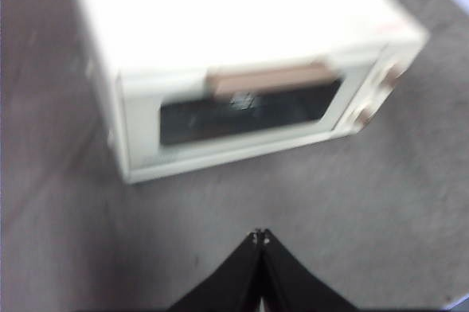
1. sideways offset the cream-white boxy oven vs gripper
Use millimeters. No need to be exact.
left: 43
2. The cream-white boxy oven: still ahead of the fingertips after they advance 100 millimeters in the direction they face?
yes
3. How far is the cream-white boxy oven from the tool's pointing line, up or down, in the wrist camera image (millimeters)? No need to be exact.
up: 40
